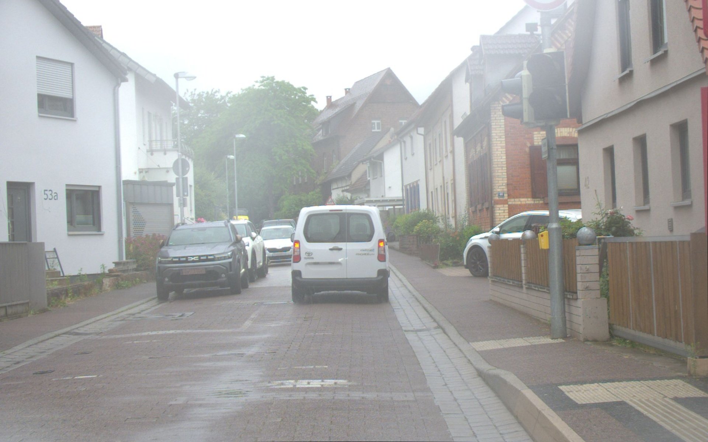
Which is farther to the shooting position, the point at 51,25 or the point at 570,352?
the point at 51,25

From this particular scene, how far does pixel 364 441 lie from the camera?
8515mm

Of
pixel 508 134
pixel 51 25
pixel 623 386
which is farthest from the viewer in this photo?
pixel 508 134

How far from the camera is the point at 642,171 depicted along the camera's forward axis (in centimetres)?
1794

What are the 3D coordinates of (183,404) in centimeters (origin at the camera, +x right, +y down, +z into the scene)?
(-139, 155, 1045)

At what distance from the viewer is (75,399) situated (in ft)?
36.0

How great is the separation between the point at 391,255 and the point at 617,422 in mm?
14591

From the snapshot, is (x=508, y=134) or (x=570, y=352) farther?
(x=508, y=134)

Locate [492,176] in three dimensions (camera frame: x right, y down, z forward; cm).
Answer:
(451, -128, 4064)

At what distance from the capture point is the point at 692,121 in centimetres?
1530

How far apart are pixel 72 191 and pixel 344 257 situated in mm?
11454

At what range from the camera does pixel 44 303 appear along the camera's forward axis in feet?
78.1

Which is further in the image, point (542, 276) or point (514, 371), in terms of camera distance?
point (542, 276)

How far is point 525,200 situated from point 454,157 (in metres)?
19.1

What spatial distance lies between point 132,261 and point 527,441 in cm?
2617

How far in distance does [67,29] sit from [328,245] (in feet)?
41.0

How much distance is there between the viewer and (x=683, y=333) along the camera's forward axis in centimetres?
1067

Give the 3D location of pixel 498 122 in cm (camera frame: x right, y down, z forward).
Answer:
(438, -278, 3767)

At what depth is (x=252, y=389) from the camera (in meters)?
11.4

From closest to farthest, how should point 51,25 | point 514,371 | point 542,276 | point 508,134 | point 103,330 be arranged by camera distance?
point 514,371 < point 542,276 < point 103,330 < point 51,25 < point 508,134

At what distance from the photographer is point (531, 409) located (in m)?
9.03

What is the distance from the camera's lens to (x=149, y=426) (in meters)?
9.43

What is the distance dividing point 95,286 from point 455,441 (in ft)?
64.3
